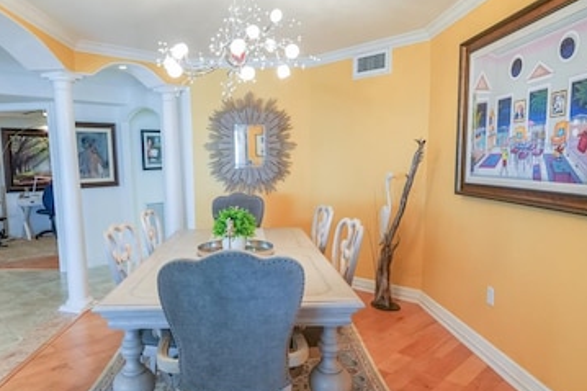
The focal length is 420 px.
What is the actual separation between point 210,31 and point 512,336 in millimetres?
3069

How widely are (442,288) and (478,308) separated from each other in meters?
0.53

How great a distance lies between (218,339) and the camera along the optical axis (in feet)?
4.53

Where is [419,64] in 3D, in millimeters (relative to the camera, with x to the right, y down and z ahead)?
(1032, -1103, 3894)

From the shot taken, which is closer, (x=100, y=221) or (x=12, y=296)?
(x=12, y=296)

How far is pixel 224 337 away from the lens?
54.5 inches

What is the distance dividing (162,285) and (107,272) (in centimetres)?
415

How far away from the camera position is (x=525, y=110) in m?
2.52

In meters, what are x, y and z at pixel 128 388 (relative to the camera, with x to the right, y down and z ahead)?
(-0.71, 0.82, 1.63)

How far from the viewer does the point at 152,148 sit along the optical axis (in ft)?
19.3

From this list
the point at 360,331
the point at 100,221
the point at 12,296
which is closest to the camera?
the point at 360,331

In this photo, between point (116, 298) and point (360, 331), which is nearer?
point (116, 298)

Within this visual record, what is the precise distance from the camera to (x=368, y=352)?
114 inches

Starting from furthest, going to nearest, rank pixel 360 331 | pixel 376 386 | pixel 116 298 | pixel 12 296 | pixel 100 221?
pixel 100 221
pixel 12 296
pixel 360 331
pixel 376 386
pixel 116 298

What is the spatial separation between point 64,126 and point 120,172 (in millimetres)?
2150

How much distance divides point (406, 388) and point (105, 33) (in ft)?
11.3

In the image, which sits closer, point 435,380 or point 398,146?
point 435,380

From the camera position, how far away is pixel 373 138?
4.15m

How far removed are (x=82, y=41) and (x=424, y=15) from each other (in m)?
2.82

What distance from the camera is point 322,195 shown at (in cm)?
452

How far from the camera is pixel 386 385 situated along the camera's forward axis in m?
2.48

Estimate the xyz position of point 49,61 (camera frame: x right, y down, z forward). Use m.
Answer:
(-1.97, -1.07, 3.18)

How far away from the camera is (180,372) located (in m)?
1.43
